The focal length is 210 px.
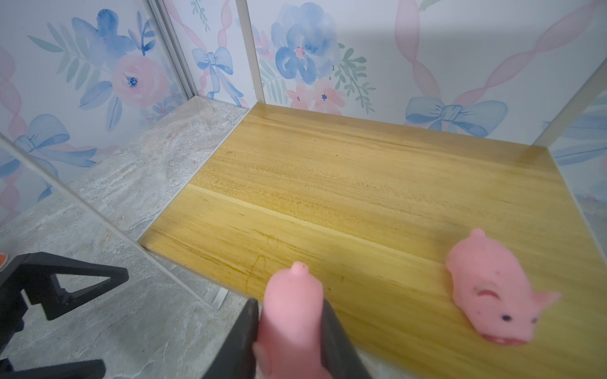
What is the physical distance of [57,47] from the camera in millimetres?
423

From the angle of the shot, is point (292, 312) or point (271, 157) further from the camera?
point (271, 157)

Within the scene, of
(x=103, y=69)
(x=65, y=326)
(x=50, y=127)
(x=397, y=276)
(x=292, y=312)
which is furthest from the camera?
(x=103, y=69)

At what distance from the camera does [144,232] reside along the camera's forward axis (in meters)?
0.164

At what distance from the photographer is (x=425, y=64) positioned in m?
0.354

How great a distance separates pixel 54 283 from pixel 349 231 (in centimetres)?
28.5

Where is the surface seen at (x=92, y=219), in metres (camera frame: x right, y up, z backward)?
(-0.355, -0.053, -0.388)

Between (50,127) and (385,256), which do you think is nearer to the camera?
(385,256)

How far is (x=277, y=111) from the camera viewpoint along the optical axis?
0.845 ft

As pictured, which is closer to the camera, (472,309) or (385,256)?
(472,309)

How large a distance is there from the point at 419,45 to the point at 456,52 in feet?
0.175

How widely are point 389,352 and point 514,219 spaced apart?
5.05 inches

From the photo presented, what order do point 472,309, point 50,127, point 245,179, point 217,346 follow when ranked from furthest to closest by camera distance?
1. point 50,127
2. point 217,346
3. point 245,179
4. point 472,309

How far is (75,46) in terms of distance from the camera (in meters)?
0.445

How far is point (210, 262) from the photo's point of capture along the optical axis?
0.145 metres

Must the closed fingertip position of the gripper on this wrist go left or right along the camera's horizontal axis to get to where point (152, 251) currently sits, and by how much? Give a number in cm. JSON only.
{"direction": "left", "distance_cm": 9.7}

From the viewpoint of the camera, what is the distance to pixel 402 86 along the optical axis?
39.0 centimetres

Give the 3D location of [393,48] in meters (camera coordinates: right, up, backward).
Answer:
(0.181, 0.225, -0.362)

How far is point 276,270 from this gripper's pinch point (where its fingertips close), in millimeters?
44

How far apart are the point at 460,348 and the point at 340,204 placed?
0.098 metres

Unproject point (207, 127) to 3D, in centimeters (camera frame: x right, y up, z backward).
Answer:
(-20.3, 14.7, -54.4)

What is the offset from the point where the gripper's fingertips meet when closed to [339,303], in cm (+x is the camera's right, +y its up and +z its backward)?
(3.1, -1.1, -2.8)

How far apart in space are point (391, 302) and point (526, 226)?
0.366 feet

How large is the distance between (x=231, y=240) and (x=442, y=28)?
16.15 inches

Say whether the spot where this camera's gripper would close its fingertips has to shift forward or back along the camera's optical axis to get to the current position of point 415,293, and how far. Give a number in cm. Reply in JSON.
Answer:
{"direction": "forward", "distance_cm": 2.8}

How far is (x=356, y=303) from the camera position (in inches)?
4.78

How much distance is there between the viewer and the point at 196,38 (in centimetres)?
55.7
